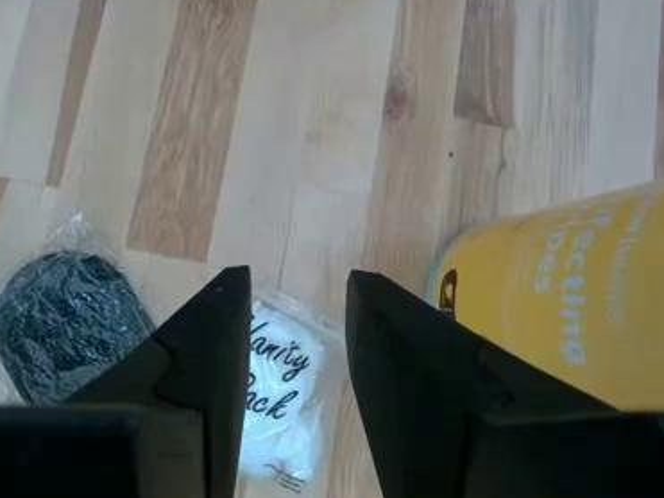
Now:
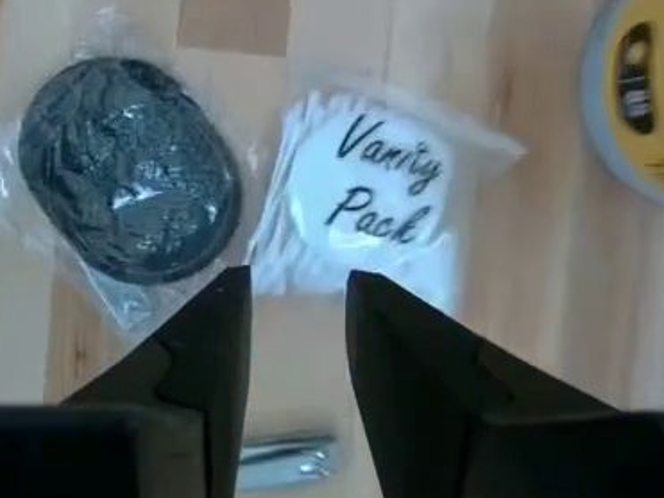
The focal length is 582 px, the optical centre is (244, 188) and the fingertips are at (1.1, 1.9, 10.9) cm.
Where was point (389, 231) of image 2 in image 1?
[265, 408]
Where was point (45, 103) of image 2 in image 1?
[20, 284]
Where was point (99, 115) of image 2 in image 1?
[58, 297]
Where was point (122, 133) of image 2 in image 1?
[74, 312]
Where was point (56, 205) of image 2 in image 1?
[14, 364]
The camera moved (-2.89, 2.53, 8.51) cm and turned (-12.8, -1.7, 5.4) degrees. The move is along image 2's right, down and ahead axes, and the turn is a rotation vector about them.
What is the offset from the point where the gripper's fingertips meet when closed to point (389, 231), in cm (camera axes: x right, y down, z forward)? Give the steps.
Same point in image 1: (265, 408)
Lens distortion: small
Corrected for the turn = (265, 408) rotated by (12.8, 1.7, -5.4) degrees = (294, 266)
Parallax in x = 294 - 389 = -95 px
Pixels from centre = 294 - 244 = 50 px
Depth = (focal length * move right - pixels from centre * move ahead) / parallax = (582 * (-2.89) - 50 * 8.51) / (-95) = (-1681.98 - 425.5) / (-95) = -2107.48 / (-95) = 22.2 cm
Right of the camera = (x - centre x) * depth / focal length = (389 - 244) * 22.2 / 582 = 5.5 cm
Down from the camera = (y - centre y) * depth / focal length = (231 - 188) * 22.2 / 582 = 1.6 cm
From the fingertips = (right, down, depth) - fingertips = (5.5, 1.6, 22.2) - (1.1, 1.9, 10.9) = (4.4, -0.3, 11.3) cm
If I closed now, would that point be between the fingertips? no
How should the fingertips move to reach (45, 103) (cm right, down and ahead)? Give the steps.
Same point in image 1: (20, 284)
Lens distortion: small
Corrected for the turn = (20, 284) rotated by (12.8, 1.7, -5.4) degrees = (47, 172)
Parallax in y = 172 - 103 = 69 px
Pixels from centre = 172 - 188 = -16 px
Depth = (focal length * move down - pixels from centre * move ahead) / parallax = (582 * 2.53 - (-16) * 8.51) / 69 = (1472.46 - (-136.16)) / 69 = 1608.62 / 69 = 23.3 cm
Right of the camera = (x - centre x) * depth / focal length = (45 - 244) * 23.3 / 582 = -8.0 cm
Down from the camera = (y - centre y) * depth / focal length = (103 - 188) * 23.3 / 582 = -3.4 cm
From the fingertips = (right, down, depth) - fingertips = (-8.0, -3.4, 23.3) - (1.1, 1.9, 10.9) = (-9.1, -5.3, 12.4) cm
If I closed now, would that point be between the fingertips? no
